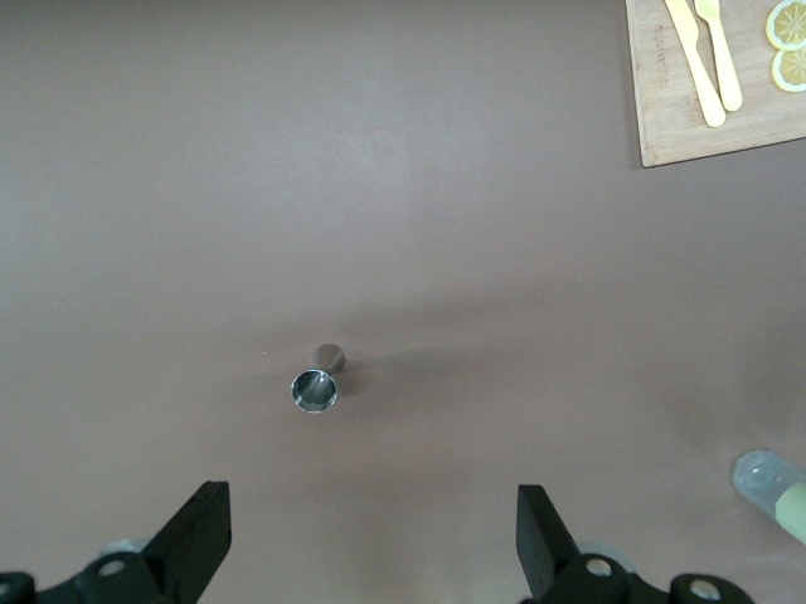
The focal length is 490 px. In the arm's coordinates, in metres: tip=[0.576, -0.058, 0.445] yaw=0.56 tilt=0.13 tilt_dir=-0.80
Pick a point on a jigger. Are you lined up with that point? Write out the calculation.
Jigger: at (315, 390)
Spot straight below the gripper: (389, 279)
Gap right in the image: about -0.081 m
Gap up in the image: about -0.104 m
Image right, in the arm's axes = (cos(yaw), sin(yaw)) = (cos(0.56), sin(0.56)) = (0.847, 0.531)
Image up, in the arm's axes = (-sin(yaw), cos(yaw)) = (-0.531, 0.847)
Move = gap right * image right + gap up * image up = -0.081 * (0.847, 0.531) + (-0.104) * (-0.531, 0.847) = (-0.013, -0.131) m
Target = tip + move = (0.576, -0.058) + (-0.013, -0.131) = (0.563, -0.189) m
Length of the move = sqrt((-0.013)^2 + (-0.131)^2) = 0.132 m
Lined up (within 0.02 m)? 0.132 >= 0.02, so no
